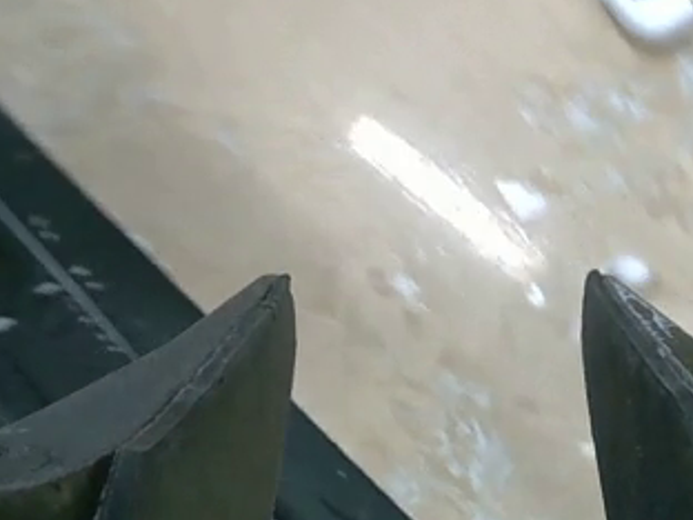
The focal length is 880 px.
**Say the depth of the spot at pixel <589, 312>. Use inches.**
5.3 inches

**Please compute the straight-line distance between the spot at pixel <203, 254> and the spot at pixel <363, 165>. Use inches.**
3.6 inches

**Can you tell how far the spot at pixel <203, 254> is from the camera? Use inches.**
17.5 inches

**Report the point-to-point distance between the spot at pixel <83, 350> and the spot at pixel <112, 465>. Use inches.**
15.1 inches

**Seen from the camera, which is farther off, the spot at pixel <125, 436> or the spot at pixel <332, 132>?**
the spot at pixel <332, 132>

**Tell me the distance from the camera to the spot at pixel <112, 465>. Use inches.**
2.9 inches

